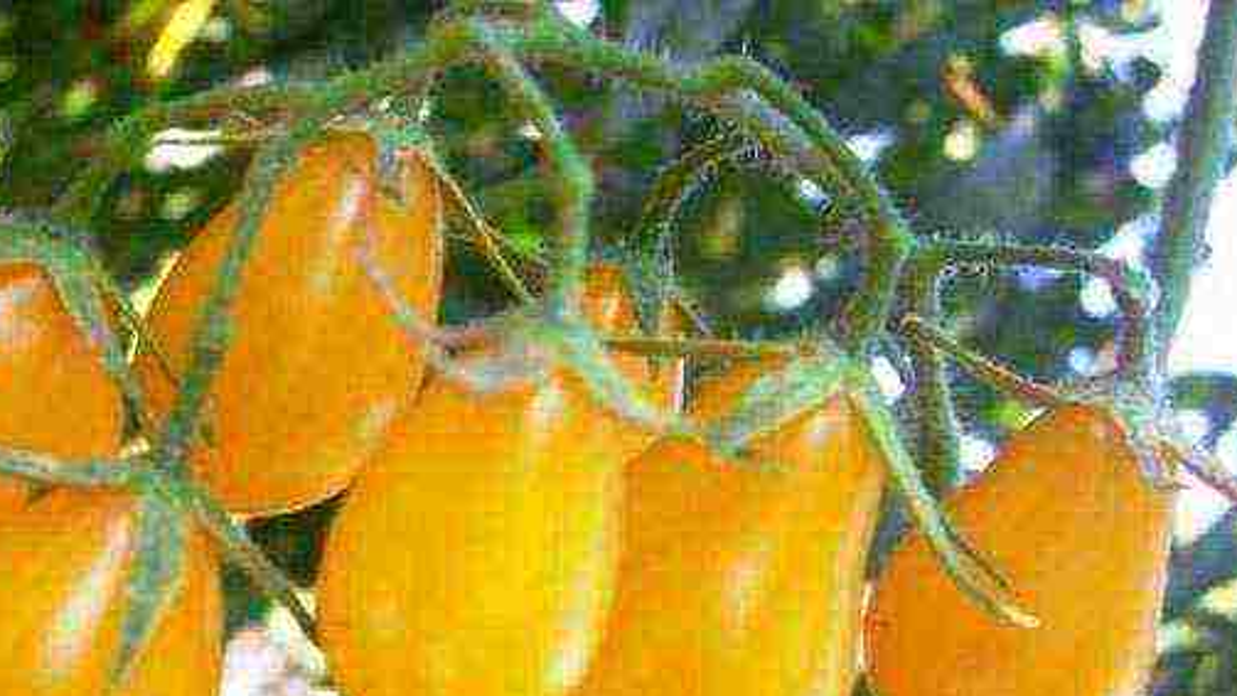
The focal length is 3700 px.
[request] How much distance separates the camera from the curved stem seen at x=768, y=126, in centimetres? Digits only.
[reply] 33.9
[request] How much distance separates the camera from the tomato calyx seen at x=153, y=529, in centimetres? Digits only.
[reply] 31.6
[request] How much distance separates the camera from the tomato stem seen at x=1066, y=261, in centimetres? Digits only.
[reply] 34.6
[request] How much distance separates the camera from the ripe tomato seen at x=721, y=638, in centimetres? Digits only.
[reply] 32.4
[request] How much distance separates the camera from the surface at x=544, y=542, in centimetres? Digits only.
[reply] 30.6
